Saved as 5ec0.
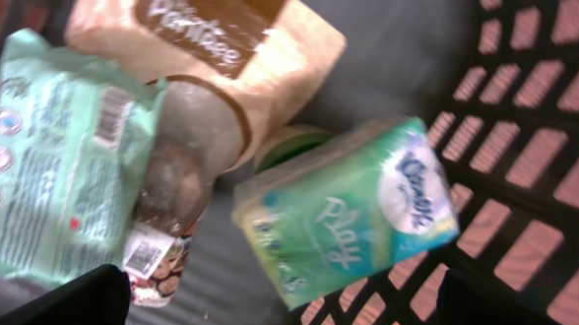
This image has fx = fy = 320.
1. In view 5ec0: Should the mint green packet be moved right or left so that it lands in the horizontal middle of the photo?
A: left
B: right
B
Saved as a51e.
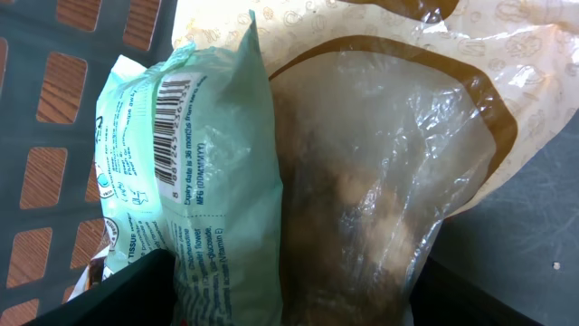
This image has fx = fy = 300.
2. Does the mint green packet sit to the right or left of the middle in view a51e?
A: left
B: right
A
